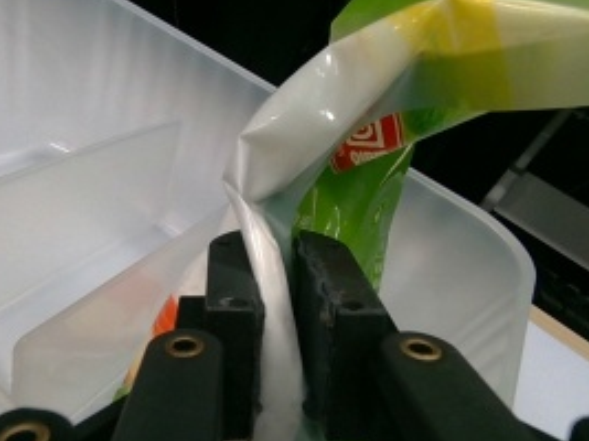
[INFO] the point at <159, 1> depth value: 1251 mm.
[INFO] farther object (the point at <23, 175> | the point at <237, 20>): The point at <237, 20>.
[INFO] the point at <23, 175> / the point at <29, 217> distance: 20 mm.
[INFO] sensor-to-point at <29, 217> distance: 159 mm.
